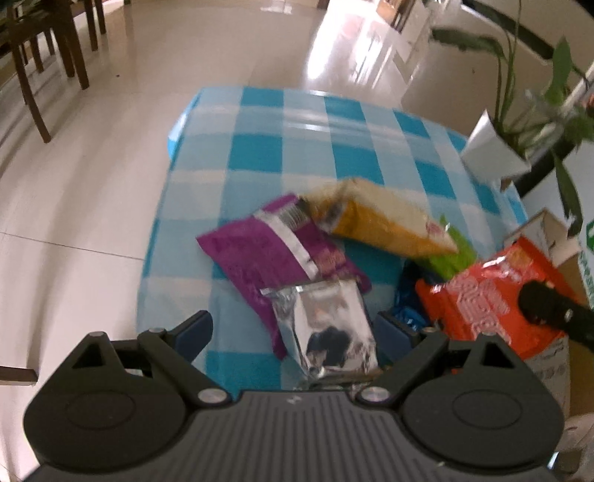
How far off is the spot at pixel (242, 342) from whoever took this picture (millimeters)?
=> I'd say 190 mm.
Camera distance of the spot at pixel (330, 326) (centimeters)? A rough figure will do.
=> Roughly 16 cm.
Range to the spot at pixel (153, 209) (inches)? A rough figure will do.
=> I'd say 21 in.
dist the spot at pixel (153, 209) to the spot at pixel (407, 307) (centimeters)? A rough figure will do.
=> 54 cm
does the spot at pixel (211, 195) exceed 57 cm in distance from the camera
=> no
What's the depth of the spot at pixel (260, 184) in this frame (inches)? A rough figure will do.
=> It's 10 in away.
